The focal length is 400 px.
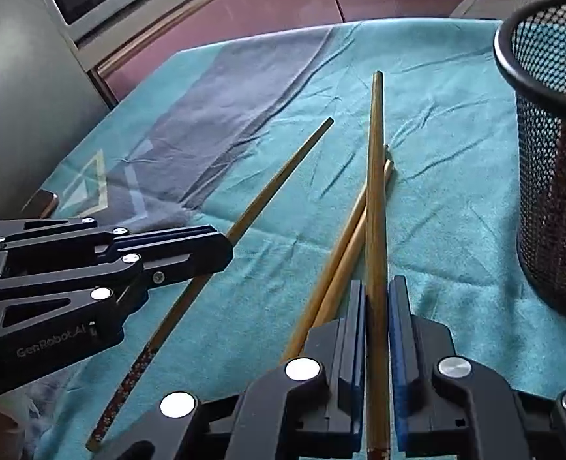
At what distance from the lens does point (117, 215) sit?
0.996ft

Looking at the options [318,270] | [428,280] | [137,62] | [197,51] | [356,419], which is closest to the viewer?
[356,419]

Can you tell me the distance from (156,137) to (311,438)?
1.140 ft

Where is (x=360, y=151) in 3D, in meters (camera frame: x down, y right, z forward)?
(-0.046, 0.045, 0.227)

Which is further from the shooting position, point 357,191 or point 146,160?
point 146,160

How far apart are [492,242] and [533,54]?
0.269 ft

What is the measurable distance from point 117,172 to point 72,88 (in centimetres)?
31.8

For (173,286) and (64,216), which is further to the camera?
(64,216)

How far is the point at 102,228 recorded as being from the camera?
0.18 metres

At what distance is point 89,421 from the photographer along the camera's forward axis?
184mm

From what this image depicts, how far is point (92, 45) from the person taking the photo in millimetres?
612

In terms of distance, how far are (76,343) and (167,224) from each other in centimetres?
16.1

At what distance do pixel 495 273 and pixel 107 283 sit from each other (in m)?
0.15

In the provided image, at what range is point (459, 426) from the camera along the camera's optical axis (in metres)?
0.06

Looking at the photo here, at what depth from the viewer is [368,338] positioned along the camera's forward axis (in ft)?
0.34

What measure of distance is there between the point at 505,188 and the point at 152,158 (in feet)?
0.93

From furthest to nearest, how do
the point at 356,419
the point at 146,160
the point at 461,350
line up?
the point at 146,160 > the point at 461,350 > the point at 356,419

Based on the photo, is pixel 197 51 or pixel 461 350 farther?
pixel 197 51

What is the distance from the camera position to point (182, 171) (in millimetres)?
300

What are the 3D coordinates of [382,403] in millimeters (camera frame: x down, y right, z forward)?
(42, 22, 88)

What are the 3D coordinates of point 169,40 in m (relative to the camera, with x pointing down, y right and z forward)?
(-0.362, -0.241, 0.711)

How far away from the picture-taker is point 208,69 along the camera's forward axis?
0.42 m

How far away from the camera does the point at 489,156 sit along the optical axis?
7.17 inches
